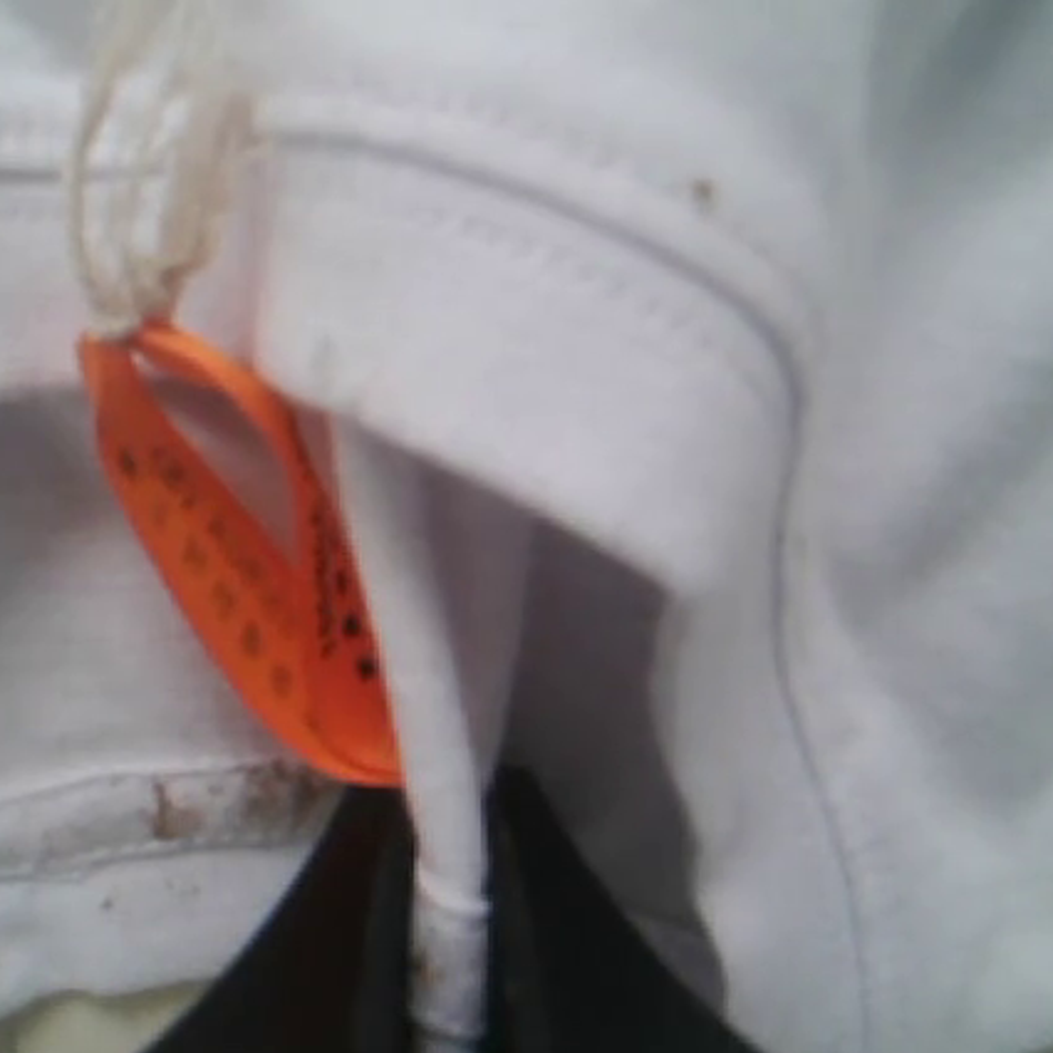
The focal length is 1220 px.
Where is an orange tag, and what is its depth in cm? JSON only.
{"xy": [278, 615], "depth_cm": 10.8}
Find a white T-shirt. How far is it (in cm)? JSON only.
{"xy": [806, 578], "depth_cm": 12.1}
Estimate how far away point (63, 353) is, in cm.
11.0
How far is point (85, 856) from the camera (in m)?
0.13
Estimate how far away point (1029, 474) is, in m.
0.12
